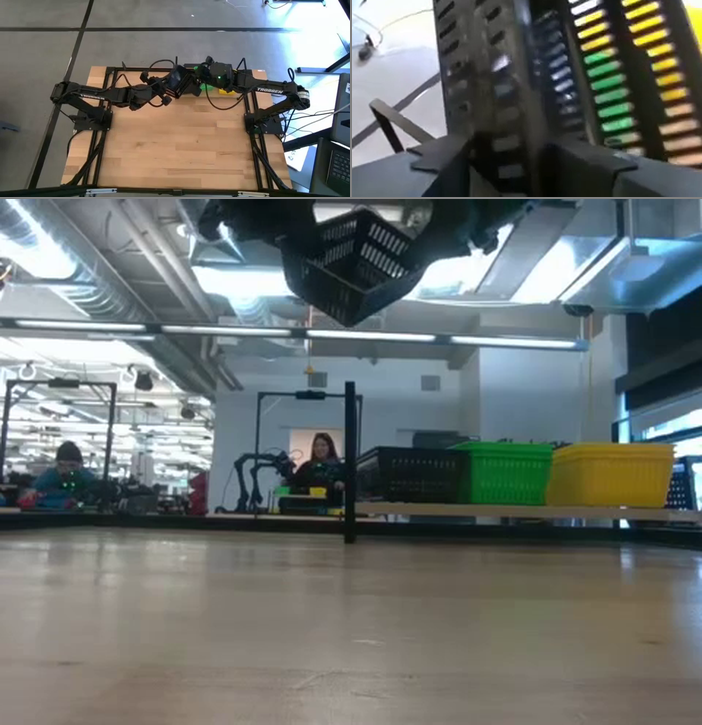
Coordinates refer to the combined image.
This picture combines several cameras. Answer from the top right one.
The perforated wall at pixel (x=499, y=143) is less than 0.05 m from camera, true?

no

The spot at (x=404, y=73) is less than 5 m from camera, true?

yes

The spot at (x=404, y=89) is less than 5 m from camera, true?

yes

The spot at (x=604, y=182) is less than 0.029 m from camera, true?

no

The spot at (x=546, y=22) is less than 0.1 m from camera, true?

no

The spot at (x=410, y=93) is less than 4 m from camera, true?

yes

